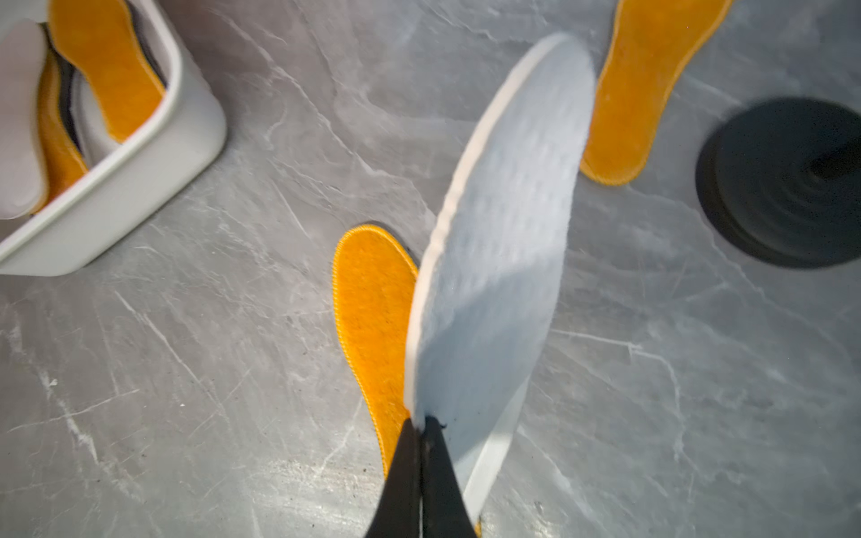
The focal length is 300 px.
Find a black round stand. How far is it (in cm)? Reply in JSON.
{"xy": [778, 165], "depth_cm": 20.7}
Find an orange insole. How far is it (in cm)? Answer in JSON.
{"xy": [662, 30], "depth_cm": 24.3}
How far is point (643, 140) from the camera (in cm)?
23.2
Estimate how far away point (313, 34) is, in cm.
30.7
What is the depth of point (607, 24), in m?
0.262
